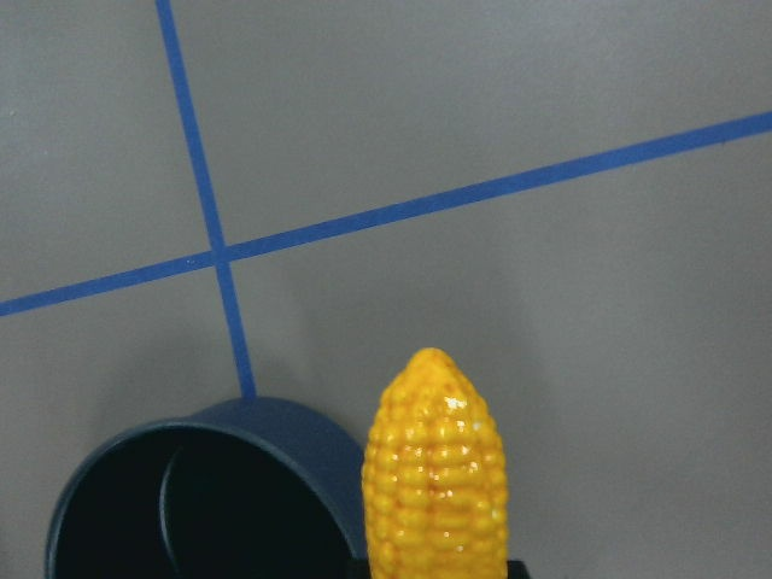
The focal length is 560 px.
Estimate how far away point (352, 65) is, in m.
0.33
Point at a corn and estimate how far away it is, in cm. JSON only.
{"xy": [432, 471], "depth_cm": 14.4}
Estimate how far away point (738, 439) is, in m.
0.29
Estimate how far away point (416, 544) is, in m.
0.14
